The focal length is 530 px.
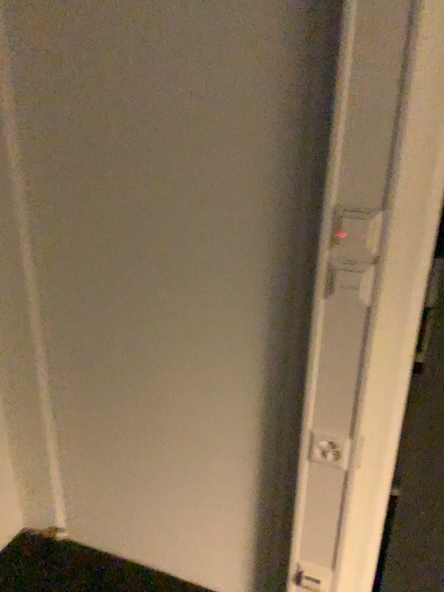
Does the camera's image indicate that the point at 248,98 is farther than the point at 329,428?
No

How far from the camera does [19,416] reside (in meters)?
1.59

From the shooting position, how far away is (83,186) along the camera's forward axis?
1.25 m

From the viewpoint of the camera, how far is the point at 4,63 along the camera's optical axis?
120 centimetres

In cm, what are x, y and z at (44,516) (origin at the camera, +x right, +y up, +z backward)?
(-59, -73, -174)

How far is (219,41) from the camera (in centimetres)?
103

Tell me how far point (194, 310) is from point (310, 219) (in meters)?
0.37

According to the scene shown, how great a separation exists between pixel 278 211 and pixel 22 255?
70 cm

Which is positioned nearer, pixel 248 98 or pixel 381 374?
pixel 248 98

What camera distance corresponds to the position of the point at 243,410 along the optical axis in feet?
4.36

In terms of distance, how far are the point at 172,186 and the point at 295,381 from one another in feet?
1.72

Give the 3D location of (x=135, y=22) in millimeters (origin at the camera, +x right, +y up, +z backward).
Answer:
(-178, 563, -1068)

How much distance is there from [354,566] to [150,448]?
0.62m

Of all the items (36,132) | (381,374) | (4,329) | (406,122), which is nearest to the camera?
(406,122)

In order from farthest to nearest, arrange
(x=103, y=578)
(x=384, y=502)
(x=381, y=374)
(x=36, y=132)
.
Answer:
(x=103, y=578)
(x=384, y=502)
(x=36, y=132)
(x=381, y=374)

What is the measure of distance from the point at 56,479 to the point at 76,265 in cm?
75

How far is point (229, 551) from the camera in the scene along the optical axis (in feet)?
5.00

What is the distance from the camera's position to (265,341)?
48.5 inches

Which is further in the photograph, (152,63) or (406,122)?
(152,63)

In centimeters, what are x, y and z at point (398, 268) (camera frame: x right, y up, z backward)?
(35, 5, -104)

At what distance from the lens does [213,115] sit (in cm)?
109

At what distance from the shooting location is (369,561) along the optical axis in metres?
1.39

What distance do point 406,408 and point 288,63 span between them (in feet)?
2.70
